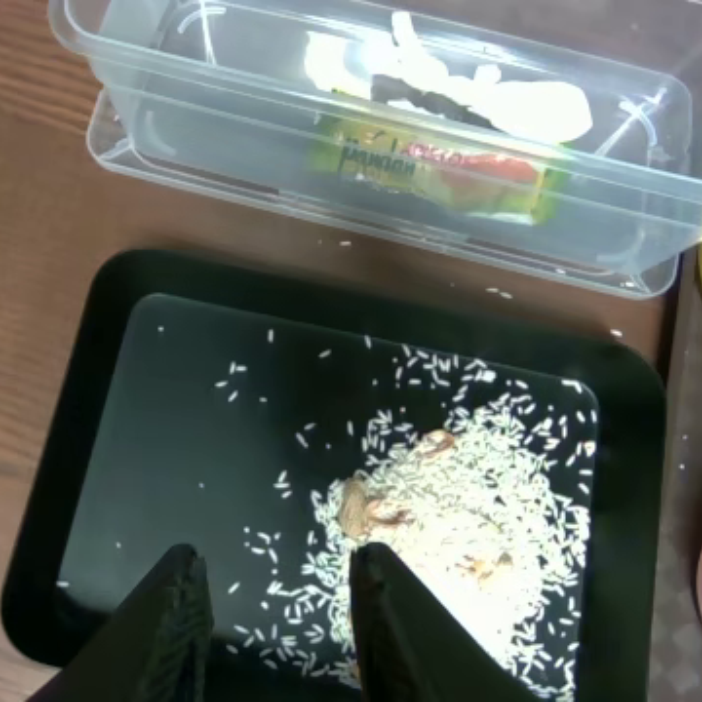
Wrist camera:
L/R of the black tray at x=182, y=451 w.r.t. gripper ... left
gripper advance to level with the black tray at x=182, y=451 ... 7.5 inches
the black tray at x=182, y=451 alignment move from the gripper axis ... left: 1.7 inches, down: 4.4 inches
